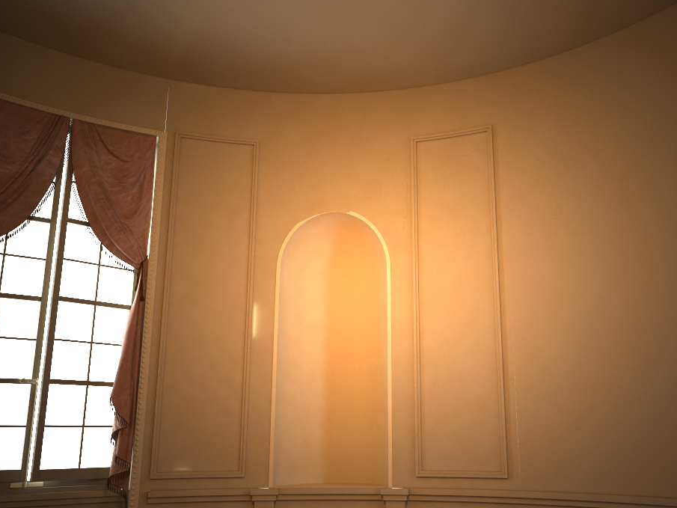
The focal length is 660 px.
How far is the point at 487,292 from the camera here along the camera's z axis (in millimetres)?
5160

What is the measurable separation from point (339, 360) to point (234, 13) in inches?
115

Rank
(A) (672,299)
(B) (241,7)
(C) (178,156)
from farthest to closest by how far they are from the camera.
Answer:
1. (C) (178,156)
2. (B) (241,7)
3. (A) (672,299)

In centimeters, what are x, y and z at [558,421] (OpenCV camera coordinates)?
(158, 121, 464)

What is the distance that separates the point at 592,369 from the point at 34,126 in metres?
4.54

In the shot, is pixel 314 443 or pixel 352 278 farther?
pixel 352 278

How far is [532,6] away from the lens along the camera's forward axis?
15.5ft

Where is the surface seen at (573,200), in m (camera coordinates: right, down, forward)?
(1.78, -0.41, 4.94)

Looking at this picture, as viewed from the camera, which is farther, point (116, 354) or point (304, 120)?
point (304, 120)

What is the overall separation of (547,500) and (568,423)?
56 centimetres

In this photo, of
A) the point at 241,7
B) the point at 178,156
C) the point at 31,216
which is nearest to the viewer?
the point at 241,7

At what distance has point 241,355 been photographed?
5395 millimetres

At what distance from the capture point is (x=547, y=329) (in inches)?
191

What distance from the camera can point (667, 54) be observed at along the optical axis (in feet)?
15.1

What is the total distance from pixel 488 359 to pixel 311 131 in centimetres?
252

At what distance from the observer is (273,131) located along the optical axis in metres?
5.93

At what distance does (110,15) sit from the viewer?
16.5 ft

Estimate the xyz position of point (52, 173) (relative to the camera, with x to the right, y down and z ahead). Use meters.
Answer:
(-2.18, -0.61, 5.26)

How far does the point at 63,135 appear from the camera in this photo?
5.37 meters

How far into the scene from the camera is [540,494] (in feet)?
15.0

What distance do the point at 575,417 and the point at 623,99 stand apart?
7.72 feet

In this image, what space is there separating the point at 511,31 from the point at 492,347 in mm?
2418

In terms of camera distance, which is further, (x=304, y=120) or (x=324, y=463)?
(x=304, y=120)
